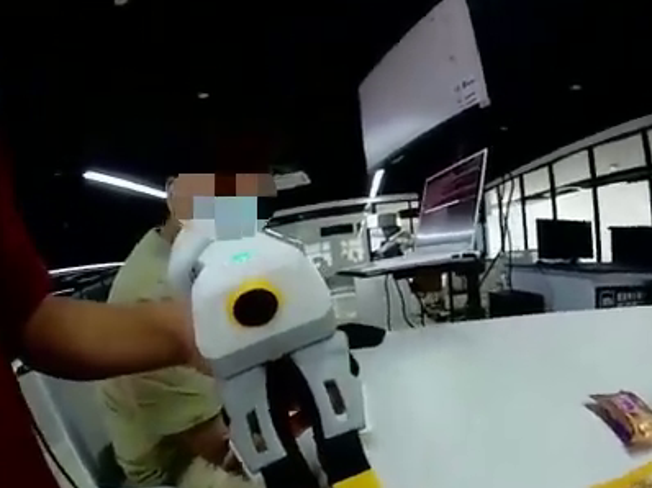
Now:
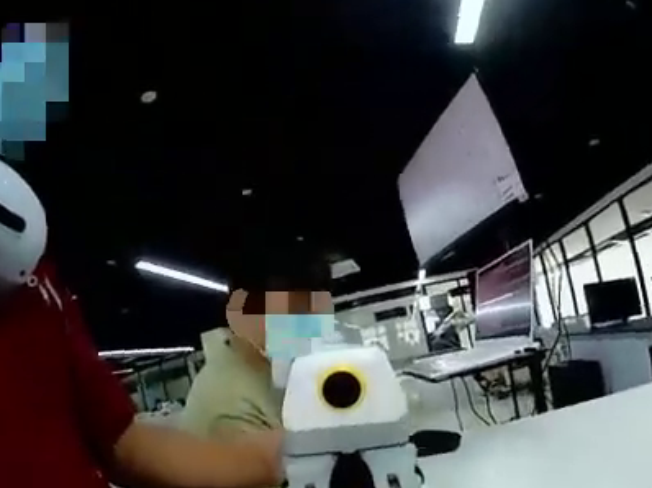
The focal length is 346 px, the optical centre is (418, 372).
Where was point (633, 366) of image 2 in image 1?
[576, 302]
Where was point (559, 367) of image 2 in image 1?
[500, 295]
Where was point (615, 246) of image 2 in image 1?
[576, 192]
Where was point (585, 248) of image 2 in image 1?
[545, 188]
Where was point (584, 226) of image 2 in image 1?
[547, 167]
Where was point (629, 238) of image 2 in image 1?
[593, 187]
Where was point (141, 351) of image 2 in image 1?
[81, 268]
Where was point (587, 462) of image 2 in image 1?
[519, 365]
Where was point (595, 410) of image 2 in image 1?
[534, 324]
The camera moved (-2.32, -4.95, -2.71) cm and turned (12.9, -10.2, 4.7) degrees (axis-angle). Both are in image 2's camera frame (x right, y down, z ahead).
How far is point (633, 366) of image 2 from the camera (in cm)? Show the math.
In image 1: (576, 302)
Lens distortion: too large to triangulate
Depth ≈ 194.9 cm
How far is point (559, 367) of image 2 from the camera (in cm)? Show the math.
In image 1: (500, 295)
Lens distortion: too large to triangulate
Depth ≈ 254.1 cm
